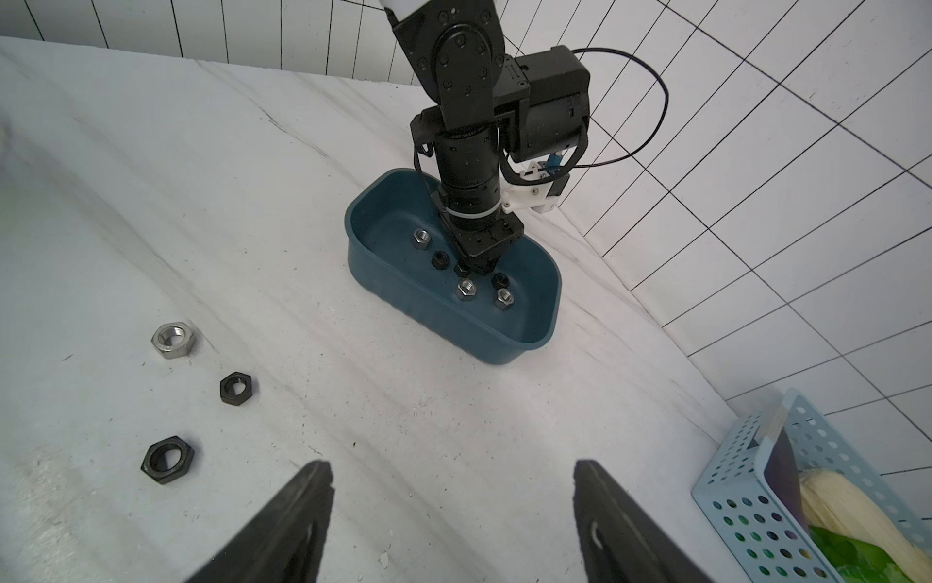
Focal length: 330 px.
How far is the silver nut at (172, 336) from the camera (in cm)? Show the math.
Real size ≈ 3.0 cm
Opposite edges: (161, 325), (189, 353)
Size in pixels = √((189 − 161)² + (353 − 325)²) = 40 px
Depth = focal length × real size ÷ size in pixels = 330 × 3.0 ÷ 40 = 24.8 cm
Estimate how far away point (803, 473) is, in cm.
40.4
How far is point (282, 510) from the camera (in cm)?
7.3
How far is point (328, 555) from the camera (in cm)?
22.6
